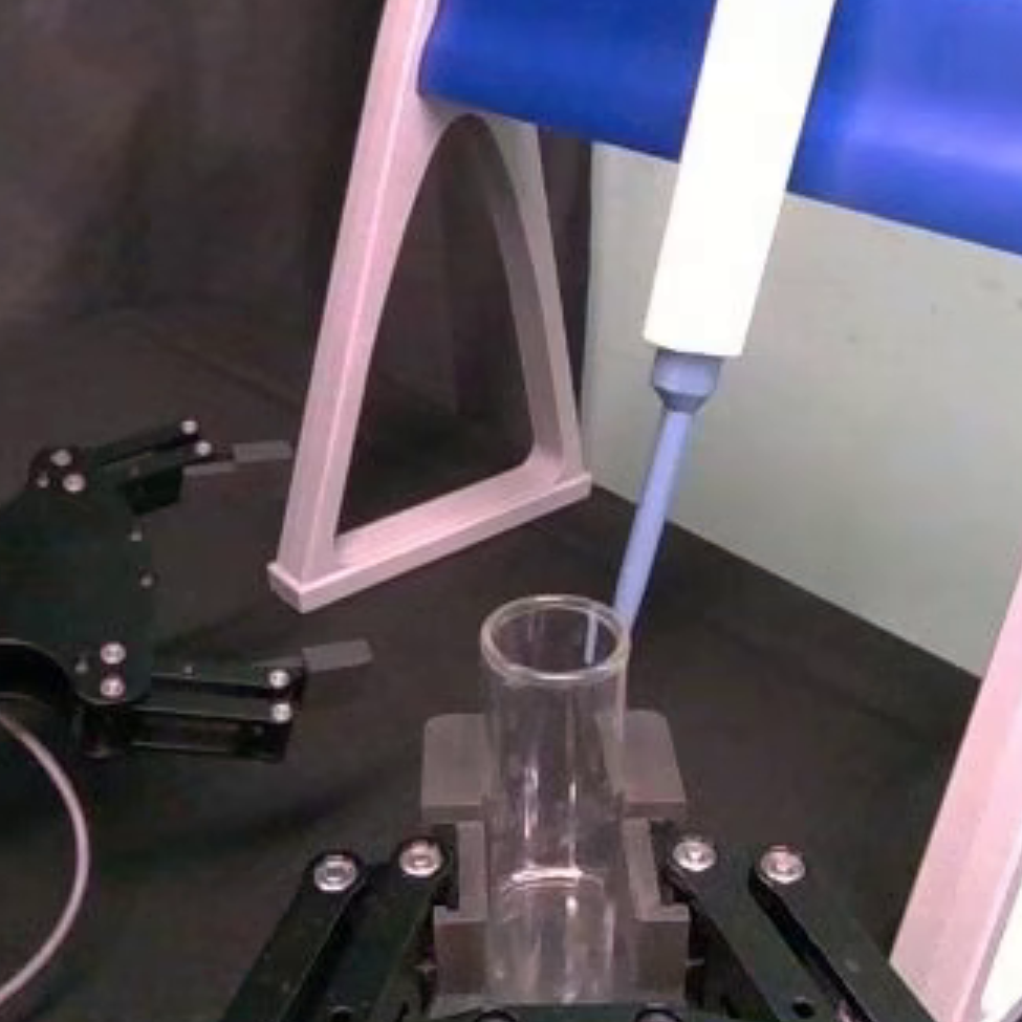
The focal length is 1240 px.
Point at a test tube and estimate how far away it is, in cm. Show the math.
Location: (555, 649)
Edges: (485, 798), (624, 798)
Size in pixels = 624 - 485 = 139 px
Real size ≈ 1.6 cm
Depth = focal length · real size / size in pixels = 1240 · 1.6 / 139 = 14.3 cm
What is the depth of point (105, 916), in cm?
36.4
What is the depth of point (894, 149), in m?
0.32
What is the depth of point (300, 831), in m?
0.40
